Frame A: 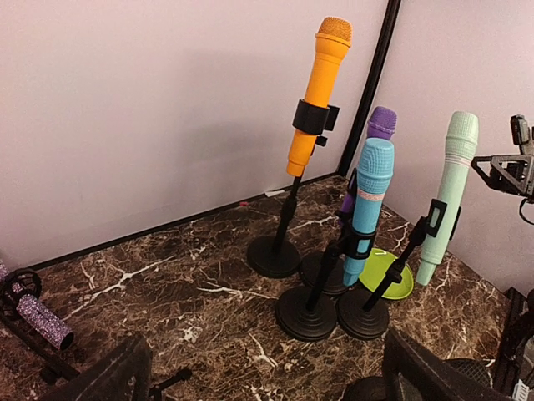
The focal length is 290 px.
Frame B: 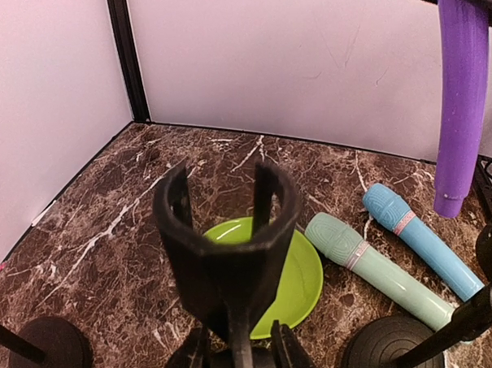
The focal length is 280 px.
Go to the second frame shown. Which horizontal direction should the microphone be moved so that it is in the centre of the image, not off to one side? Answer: left
